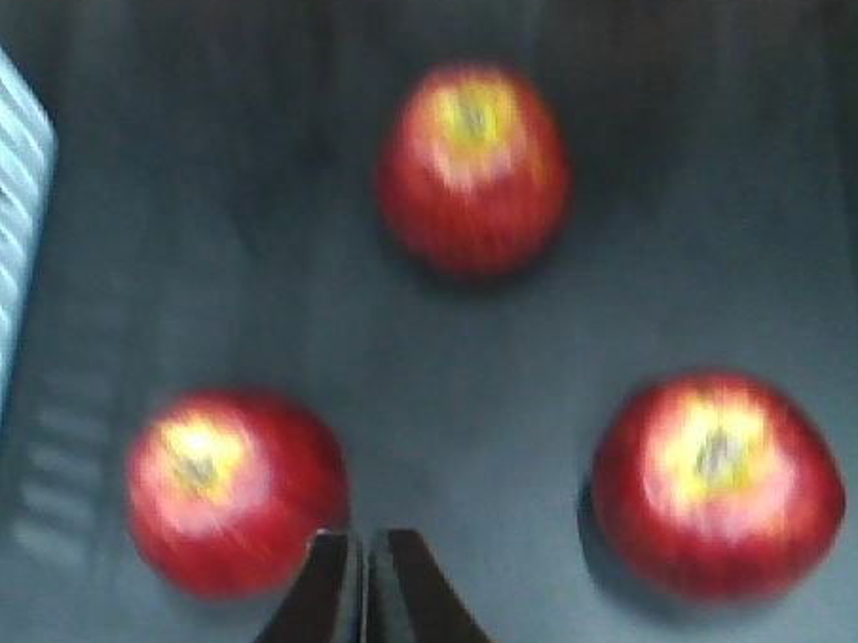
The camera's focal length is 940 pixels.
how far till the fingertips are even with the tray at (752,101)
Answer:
30.3 centimeters
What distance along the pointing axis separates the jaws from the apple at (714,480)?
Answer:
14.1 centimeters
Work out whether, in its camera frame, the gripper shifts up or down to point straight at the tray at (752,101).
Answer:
up
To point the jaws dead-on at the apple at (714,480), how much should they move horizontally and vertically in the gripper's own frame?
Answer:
right by 10.3 centimeters, down by 5.8 centimeters
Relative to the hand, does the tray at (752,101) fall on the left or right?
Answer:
right
